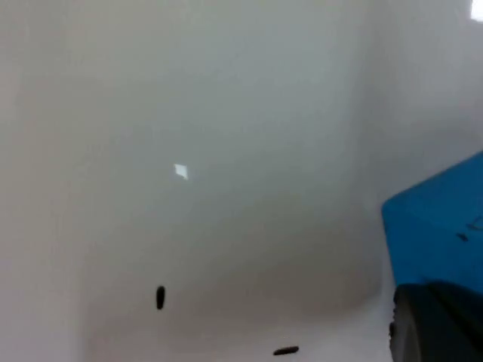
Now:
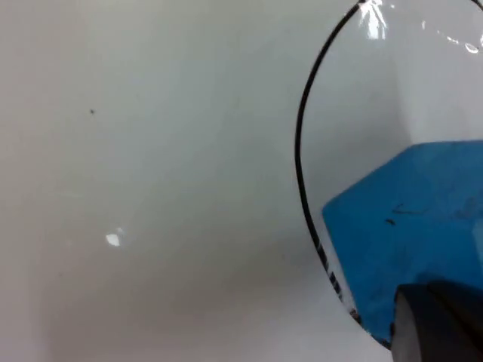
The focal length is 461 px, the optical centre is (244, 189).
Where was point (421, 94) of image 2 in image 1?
out of view
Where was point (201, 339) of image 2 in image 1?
[464, 134]
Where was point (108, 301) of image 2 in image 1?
[416, 68]
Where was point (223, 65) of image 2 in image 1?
out of view
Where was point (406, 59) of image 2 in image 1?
out of view
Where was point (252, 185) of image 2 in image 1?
out of view
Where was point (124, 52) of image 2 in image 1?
out of view
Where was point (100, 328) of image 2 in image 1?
[406, 88]
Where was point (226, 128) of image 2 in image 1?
out of view
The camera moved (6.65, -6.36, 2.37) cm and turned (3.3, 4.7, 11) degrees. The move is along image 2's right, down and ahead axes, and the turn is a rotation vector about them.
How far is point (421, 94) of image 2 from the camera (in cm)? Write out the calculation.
Same point in image 1: out of view, so can't triangulate
Depth by eye ≈ 18.3 cm
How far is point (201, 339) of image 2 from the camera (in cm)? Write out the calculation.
Same point in image 1: (464, 134)
Lens distortion: small
Without the rotation = (464, 134) rotated by (-3.3, -4.7, -11) degrees = (407, 126)
Parallax in y = 126 − 339 = -213 px
Pixels from centre = 126 − 189 = -63 px
Depth = (focal length × move down − pixels from centre × move ahead) ÷ parallax = (461 × (-6.36) − (-63) × 2.37) ÷ (-213) = (-2931.96 − (-149.31)) ÷ (-213) = -2782.65 ÷ (-213) = 13.1 cm
